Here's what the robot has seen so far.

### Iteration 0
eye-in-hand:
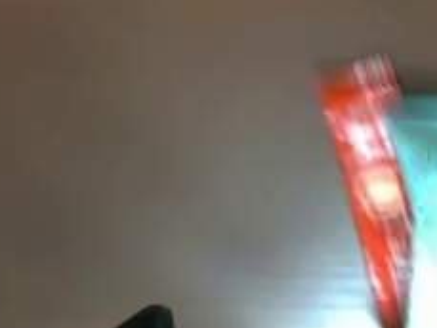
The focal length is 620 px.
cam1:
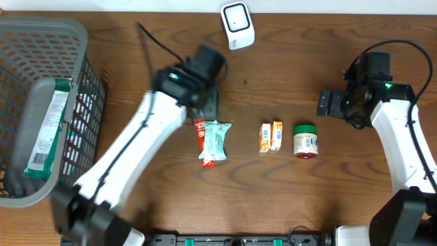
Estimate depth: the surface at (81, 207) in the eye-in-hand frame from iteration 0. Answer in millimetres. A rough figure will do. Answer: Around 324 millimetres
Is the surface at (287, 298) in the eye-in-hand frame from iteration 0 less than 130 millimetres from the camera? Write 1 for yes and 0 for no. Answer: 0

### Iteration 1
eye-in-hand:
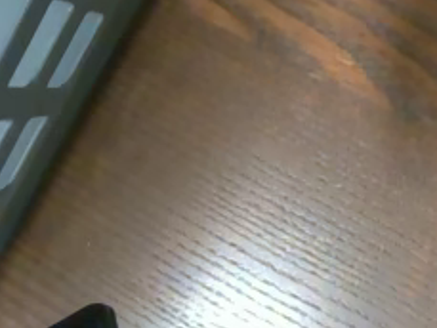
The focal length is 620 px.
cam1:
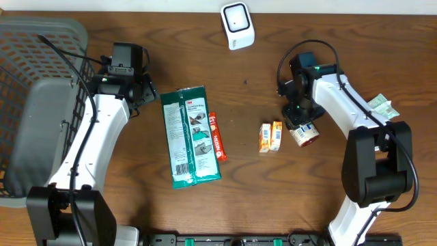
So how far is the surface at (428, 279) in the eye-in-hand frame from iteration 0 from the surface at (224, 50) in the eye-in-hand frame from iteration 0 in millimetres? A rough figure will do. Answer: Around 143 millimetres
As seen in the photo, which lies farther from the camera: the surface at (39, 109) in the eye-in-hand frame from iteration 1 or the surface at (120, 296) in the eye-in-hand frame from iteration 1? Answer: The surface at (120, 296) in the eye-in-hand frame from iteration 1
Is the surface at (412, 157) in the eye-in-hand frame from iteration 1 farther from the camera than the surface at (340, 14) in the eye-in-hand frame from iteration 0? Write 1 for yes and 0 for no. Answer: 0
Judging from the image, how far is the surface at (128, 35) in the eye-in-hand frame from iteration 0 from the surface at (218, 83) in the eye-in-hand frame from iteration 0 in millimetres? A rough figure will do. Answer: Around 48 millimetres
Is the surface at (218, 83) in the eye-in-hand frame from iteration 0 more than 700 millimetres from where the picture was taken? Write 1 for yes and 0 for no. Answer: 0
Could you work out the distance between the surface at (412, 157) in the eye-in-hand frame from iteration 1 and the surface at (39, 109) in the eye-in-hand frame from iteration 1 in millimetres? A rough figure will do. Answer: Around 127 millimetres
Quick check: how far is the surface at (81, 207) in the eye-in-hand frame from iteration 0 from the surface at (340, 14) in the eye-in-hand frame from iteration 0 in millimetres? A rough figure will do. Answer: Around 155 millimetres
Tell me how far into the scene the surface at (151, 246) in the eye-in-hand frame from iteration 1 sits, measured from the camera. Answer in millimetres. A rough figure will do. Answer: Around 253 millimetres
